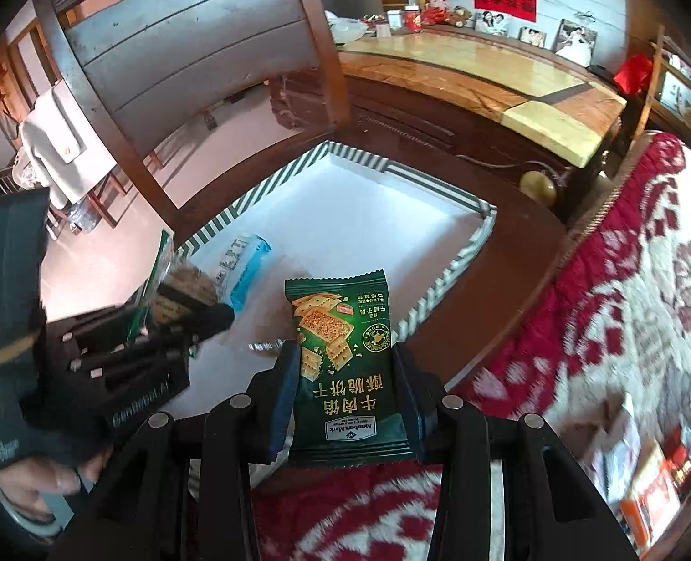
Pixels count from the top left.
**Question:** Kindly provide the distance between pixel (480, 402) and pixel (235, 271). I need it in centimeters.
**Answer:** 23.4 cm.

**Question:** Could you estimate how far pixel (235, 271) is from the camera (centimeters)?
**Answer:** 24.3 cm.

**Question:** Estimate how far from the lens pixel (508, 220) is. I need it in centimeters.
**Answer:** 25.1 cm.

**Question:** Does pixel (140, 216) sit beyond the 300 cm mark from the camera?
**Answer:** No.

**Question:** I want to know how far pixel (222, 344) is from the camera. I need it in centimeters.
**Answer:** 22.6 cm.

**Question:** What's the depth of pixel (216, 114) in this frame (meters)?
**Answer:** 1.785 m.

